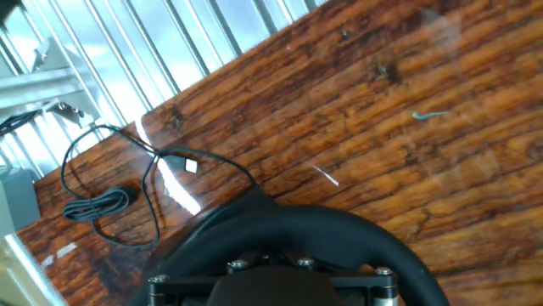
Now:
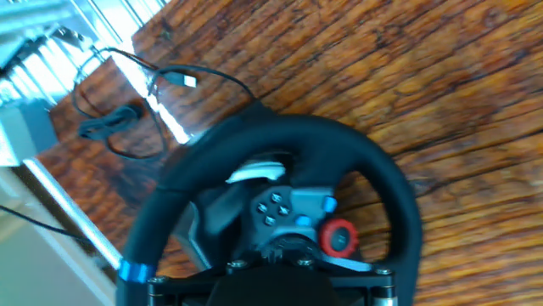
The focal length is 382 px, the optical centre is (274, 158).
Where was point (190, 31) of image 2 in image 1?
[202, 121]
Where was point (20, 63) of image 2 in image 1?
[12, 131]
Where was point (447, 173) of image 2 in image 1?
[481, 305]
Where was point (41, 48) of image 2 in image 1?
[36, 118]
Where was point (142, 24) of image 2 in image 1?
[150, 108]
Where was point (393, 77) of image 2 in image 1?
[422, 196]
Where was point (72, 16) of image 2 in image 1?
[75, 91]
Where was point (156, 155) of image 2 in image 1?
[147, 244]
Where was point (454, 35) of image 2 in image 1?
[495, 161]
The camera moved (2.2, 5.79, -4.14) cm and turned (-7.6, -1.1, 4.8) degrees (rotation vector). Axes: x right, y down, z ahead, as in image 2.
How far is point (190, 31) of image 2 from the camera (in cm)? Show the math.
In image 1: (202, 121)
Lens distortion: small
With the camera's turn undone = (202, 121) rotated by (7.6, 1.1, -4.8) degrees = (203, 75)
Shift in y = 75 - 31 = 44 px
Pixels from centre = 75 - 158 = -83 px
Depth = (focal length · move down - pixels from centre · move ahead) / shift = (382 · 5.79 - (-83) · (-4.14)) / 44 = (2211.78 - 343.62) / 44 = 1868.16 / 44 = 42.5 cm
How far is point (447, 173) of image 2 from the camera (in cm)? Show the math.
In image 1: (481, 305)
Lens distortion: small
With the camera's turn undone = (481, 305) rotated by (7.6, 1.1, -4.8) degrees = (492, 233)
Shift in y = 233 - 173 = 60 px
Pixels from centre = 233 - 158 = 75 px
Depth = (focal length · move down - pixels from centre · move ahead) / shift = (382 · 5.79 - 75 · (-4.14)) / 60 = (2211.78 - (-310.5)) / 60 = 2522.28 / 60 = 42.0 cm
